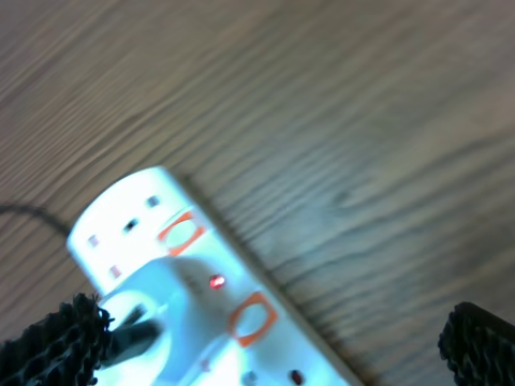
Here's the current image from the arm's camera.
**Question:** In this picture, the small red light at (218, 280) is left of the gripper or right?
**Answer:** Compared with the jaws, the small red light at (218, 280) is off to the left.

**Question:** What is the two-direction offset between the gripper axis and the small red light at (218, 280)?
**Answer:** To line the gripper up with the small red light at (218, 280) in its own frame, it should move 0.031m to the left and 0.035m down.

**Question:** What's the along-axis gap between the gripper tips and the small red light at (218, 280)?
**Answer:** Counting only the direction the gripper points, the small red light at (218, 280) is ahead of the jaw tips by 0.060m.

